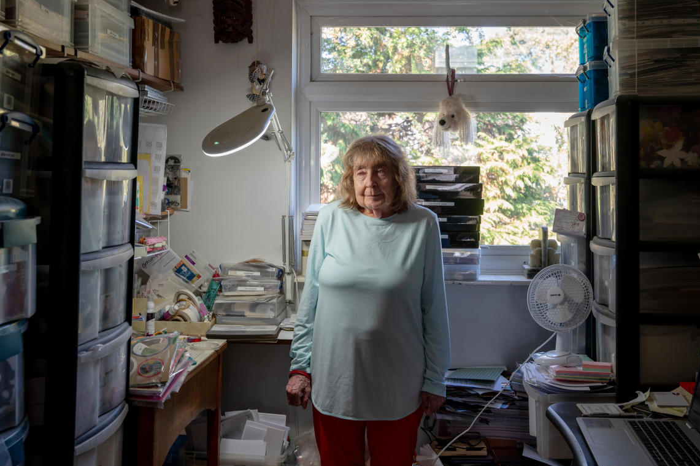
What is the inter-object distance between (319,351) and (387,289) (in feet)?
0.95

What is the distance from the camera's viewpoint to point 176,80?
2565 millimetres

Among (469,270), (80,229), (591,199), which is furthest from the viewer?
(469,270)

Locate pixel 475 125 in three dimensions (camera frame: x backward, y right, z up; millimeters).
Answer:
(-2695, 578, 494)

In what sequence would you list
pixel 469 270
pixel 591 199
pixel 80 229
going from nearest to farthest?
pixel 80 229 < pixel 591 199 < pixel 469 270

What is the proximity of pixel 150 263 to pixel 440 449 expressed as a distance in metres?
1.43

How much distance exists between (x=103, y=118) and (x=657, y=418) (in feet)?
5.26

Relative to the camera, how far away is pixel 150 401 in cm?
162

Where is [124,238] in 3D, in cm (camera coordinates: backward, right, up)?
(-157, -59, -1)

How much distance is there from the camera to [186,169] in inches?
104

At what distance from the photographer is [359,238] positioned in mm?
1789

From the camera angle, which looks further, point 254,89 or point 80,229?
point 254,89

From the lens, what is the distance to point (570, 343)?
2129 mm

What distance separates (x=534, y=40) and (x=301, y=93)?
1095mm

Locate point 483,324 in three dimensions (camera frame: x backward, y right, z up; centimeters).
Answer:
(-262, 59, -41)

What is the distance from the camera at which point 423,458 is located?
2.23 m

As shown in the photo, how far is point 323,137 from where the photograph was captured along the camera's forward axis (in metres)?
2.77

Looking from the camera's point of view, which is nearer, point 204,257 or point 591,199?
point 591,199

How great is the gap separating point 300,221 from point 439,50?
1.02 metres

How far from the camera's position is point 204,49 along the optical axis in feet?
8.59

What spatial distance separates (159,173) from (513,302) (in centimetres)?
163

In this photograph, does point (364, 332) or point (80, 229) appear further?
point (364, 332)

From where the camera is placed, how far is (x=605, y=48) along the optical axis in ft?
6.76
